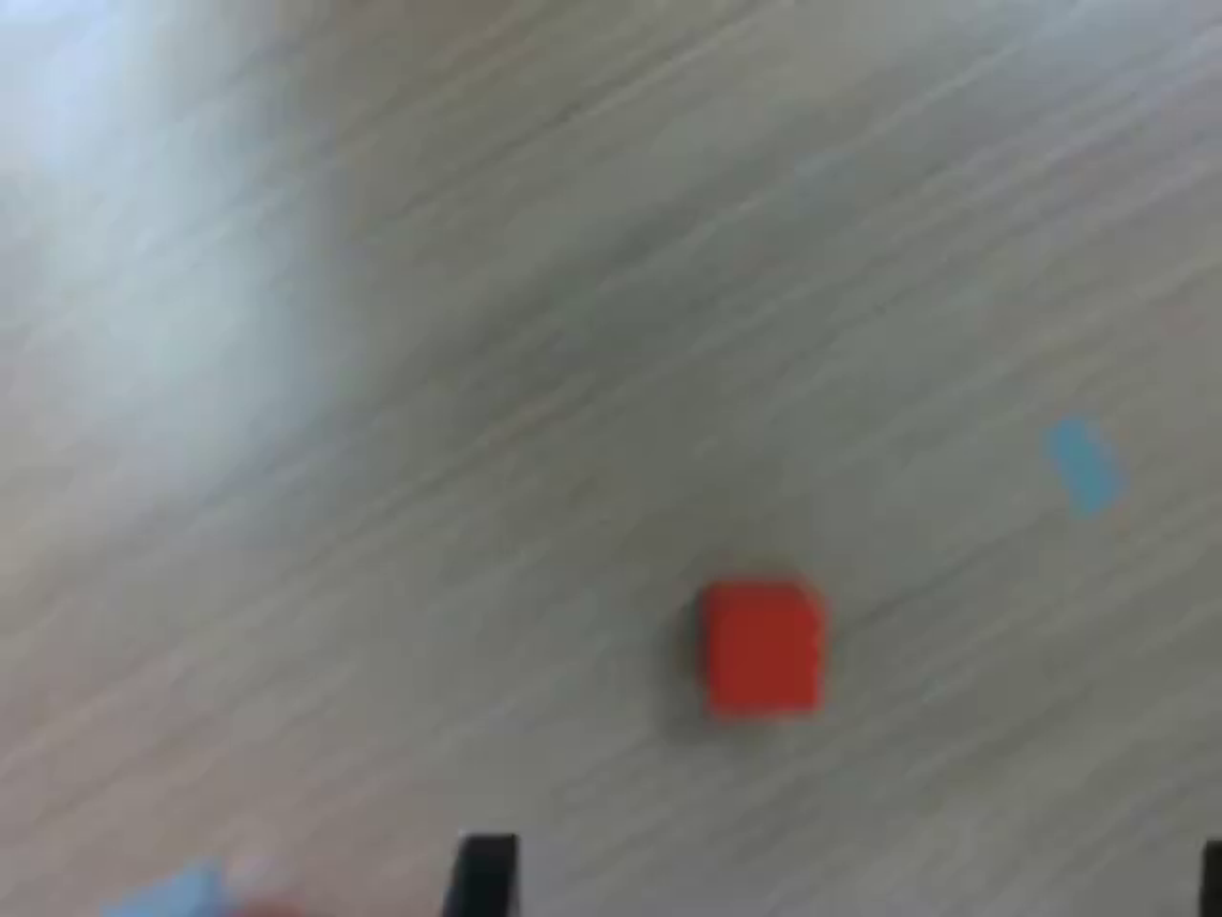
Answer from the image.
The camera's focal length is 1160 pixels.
grip width for the small solid red cube:
0.03 metres
viewer distance to the small solid red cube:
0.27 metres
